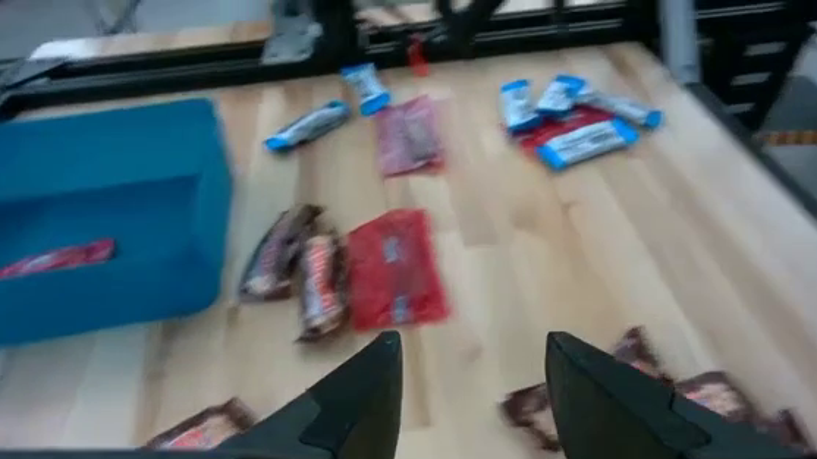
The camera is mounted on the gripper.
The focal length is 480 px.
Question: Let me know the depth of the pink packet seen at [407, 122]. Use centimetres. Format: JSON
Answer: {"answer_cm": 46.9}

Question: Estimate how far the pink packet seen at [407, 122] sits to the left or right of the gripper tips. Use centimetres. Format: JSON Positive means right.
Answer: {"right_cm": -3.7}

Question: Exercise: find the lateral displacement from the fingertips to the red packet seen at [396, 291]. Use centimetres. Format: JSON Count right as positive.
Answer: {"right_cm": -3.6}

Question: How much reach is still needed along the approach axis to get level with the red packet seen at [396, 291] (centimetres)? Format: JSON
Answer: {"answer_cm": 20.7}

